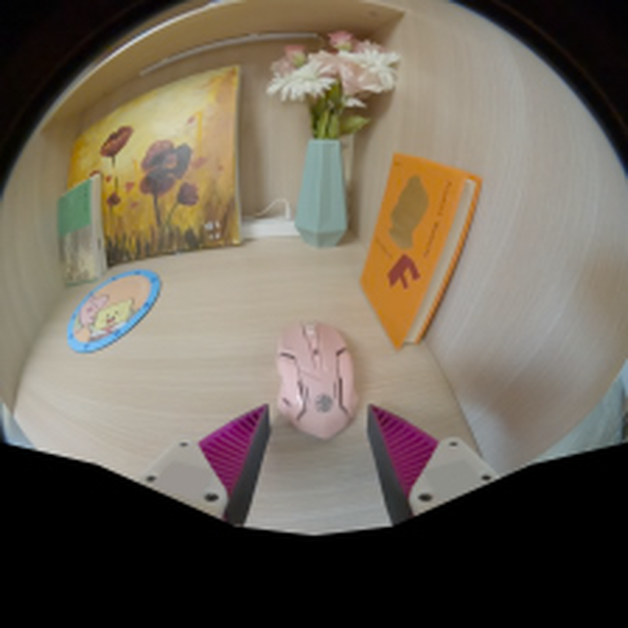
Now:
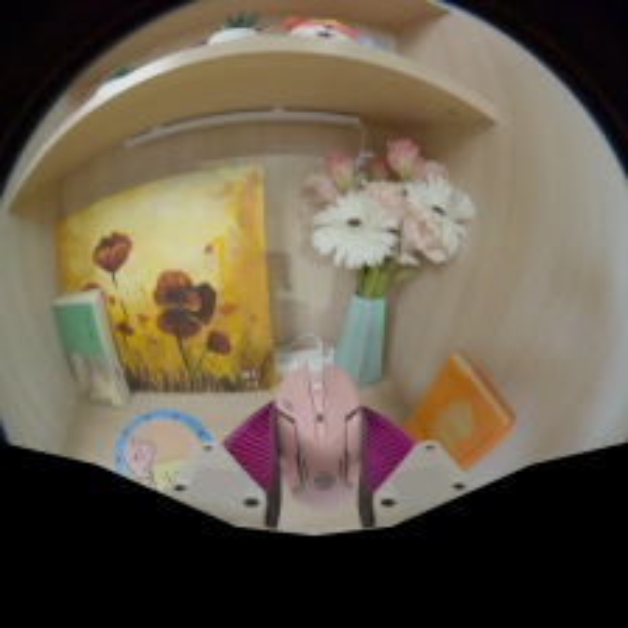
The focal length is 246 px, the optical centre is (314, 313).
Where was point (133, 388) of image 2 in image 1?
[110, 259]
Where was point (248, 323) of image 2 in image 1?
[215, 173]
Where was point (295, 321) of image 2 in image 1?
[266, 190]
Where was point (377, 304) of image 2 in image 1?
[330, 144]
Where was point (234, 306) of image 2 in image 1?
[204, 160]
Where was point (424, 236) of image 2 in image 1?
[360, 74]
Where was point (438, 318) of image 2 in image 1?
[391, 147]
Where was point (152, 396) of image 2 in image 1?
[125, 265]
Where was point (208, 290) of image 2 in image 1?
[186, 149]
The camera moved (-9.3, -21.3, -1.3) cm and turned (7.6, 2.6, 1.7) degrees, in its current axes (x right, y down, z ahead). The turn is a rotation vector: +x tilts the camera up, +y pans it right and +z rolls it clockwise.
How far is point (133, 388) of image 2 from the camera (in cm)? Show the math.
In image 1: (110, 259)
Lens distortion: too large to triangulate
Depth by eye ≈ 40.3 cm
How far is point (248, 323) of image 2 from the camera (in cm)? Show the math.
In image 1: (215, 173)
Lens distortion: too large to triangulate
Depth by eye ≈ 39.7 cm
